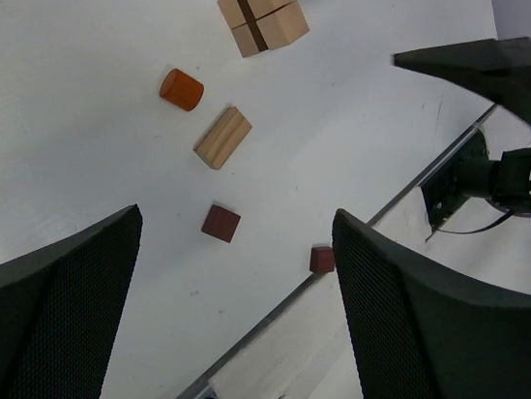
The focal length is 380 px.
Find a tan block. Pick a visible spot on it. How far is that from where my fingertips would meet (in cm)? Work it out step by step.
Where the fingertips would meet: at (234, 214), depth ≈ 14.9 cm
Tan block: at (283, 26), depth ≈ 32.8 cm
Ahead = object depth − fingertip depth = 32.8 − 14.9 = 17.9 cm
Right of the fingertips ≈ 3.6 cm
Down from the fingertips ≈ -14.1 cm
Distance = √(ahead² + right² + down²) = √(17.9² + 3.6² + (-14.1)²) = 23.1 cm
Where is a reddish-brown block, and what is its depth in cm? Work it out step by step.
Position in the image: (221, 222)
Opposite edges: (207, 217), (235, 229)
Size in pixels = √((235 − 207)² + (229 − 217)²) = 30 px
True size ≈ 3.1 cm
Depth = focal length × true size / size in pixels = 380 × 3.1 / 30 = 39.3 cm
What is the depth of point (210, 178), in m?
0.384
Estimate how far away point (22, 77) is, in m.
0.287
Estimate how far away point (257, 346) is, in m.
0.427
